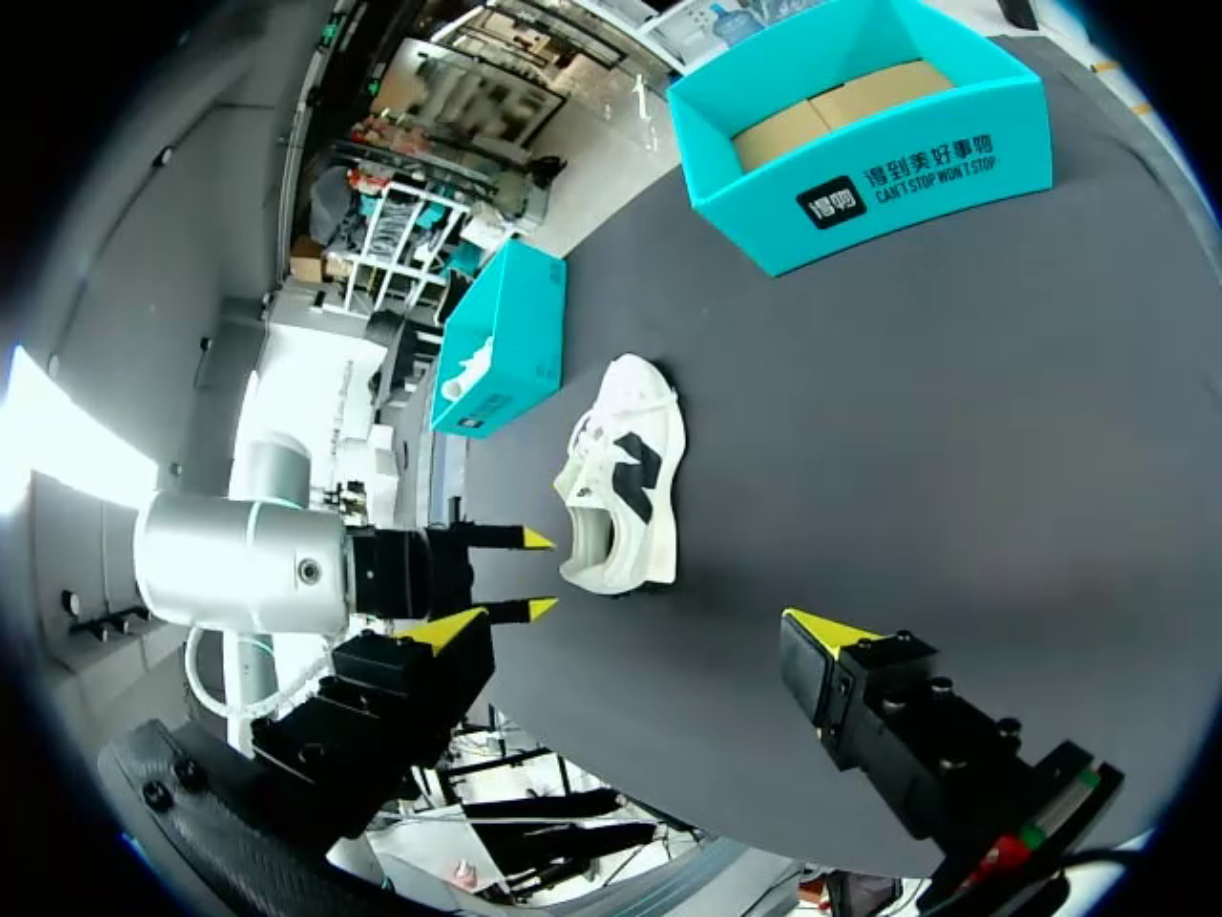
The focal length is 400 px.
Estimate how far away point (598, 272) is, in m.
0.653
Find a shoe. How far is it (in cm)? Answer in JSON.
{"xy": [613, 486], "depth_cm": 41.8}
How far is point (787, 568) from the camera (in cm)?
35.3
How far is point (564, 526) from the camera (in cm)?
62.9
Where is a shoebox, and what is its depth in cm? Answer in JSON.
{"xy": [774, 148], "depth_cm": 39.0}
